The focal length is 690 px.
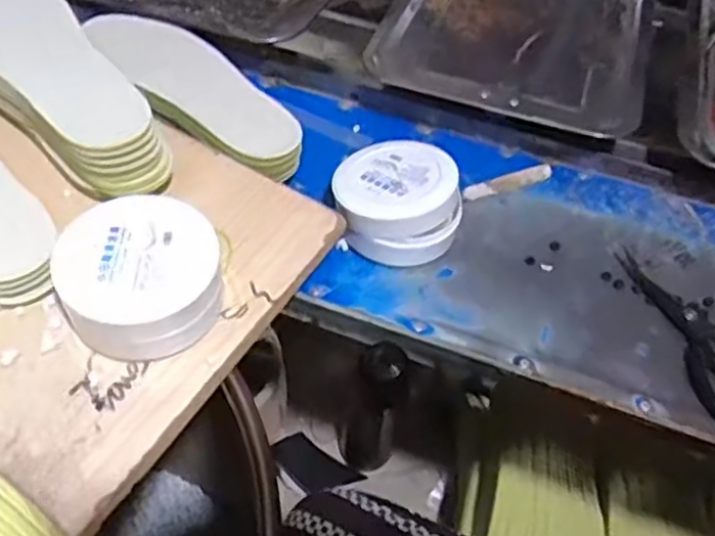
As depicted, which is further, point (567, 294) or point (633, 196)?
point (633, 196)

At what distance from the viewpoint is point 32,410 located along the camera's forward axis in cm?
42.9

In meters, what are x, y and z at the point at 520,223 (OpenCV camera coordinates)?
(0.148, -0.041, 0.634)

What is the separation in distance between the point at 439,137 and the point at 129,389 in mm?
398

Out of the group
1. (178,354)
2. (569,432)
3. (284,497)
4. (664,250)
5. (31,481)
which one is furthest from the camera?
(284,497)

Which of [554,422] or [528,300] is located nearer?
[528,300]

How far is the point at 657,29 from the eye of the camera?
0.834m

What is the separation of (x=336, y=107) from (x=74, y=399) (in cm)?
41.3

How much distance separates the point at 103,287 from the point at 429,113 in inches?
15.90

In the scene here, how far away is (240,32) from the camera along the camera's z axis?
2.388 feet

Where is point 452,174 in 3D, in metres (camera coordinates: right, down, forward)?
(0.078, -0.077, 0.570)

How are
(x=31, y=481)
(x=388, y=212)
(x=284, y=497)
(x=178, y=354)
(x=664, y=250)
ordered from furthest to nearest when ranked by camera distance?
(x=284, y=497) > (x=664, y=250) > (x=388, y=212) > (x=178, y=354) > (x=31, y=481)

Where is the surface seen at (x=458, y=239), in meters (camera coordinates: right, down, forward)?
(0.088, -0.024, 0.602)

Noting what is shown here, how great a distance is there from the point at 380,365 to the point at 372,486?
0.215 m

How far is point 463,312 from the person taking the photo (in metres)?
0.555

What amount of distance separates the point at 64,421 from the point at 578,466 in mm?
635

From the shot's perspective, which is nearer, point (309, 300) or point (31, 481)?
point (31, 481)

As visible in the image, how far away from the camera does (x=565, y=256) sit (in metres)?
0.614

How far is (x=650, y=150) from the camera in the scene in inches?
28.42

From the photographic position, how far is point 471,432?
1016 mm

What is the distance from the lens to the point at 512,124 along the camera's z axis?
0.674m

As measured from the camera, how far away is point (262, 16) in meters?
0.764

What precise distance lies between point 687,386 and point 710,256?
0.151 m
